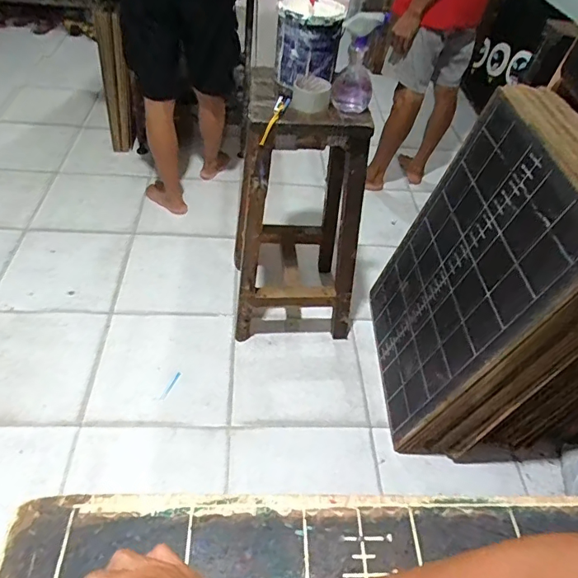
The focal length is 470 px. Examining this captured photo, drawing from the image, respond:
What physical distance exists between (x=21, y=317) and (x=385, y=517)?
4.780ft

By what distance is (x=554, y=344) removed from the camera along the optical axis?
984 millimetres

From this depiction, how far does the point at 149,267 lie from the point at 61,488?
79.6 cm

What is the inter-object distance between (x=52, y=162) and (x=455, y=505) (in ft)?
7.349

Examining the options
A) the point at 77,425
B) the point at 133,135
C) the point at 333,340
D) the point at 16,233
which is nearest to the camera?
the point at 77,425

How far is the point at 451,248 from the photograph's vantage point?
123.0 centimetres

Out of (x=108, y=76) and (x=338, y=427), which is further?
(x=108, y=76)

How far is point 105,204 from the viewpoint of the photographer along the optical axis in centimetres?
205.7

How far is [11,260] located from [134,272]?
44.5 cm

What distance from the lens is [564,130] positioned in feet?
3.347

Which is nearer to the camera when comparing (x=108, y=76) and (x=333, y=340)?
(x=333, y=340)

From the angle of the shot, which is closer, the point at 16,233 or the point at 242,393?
the point at 242,393

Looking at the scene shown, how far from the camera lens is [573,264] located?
83.9cm

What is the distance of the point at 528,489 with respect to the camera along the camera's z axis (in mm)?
1240

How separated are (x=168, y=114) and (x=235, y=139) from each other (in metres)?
0.658

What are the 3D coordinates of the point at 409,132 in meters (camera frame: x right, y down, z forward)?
(0.572, -0.744, 2.215)

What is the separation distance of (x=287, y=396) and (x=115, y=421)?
19.38 inches

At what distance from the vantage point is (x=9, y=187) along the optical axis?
6.765 ft

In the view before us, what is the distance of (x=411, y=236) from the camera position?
58.37 inches

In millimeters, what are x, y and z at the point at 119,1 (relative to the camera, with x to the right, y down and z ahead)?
(-585, -997, 1618)

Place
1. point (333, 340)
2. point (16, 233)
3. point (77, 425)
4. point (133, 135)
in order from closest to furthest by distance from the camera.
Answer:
point (77, 425) → point (333, 340) → point (16, 233) → point (133, 135)

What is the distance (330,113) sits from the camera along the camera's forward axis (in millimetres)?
1092

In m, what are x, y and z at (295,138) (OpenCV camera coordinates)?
(0.015, -0.350, 1.088)
